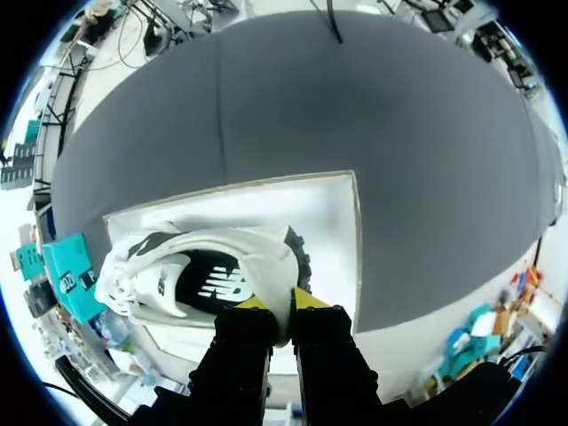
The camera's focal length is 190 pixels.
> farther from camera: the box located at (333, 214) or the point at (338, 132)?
The point at (338, 132).
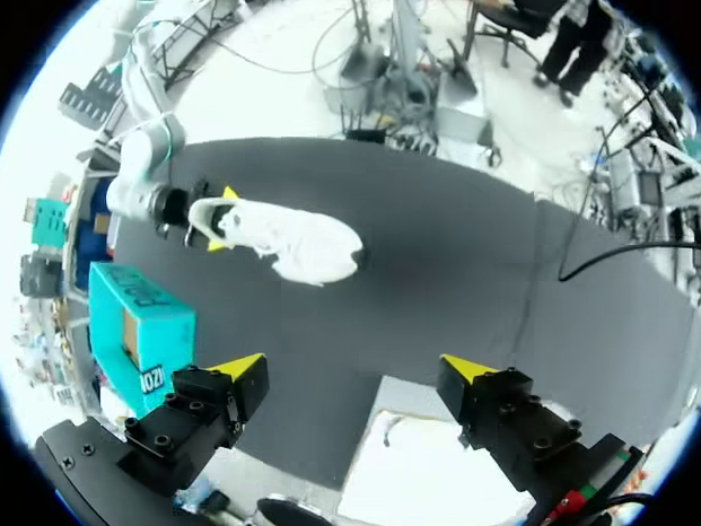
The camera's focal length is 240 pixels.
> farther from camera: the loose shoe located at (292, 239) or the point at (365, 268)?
The point at (365, 268).
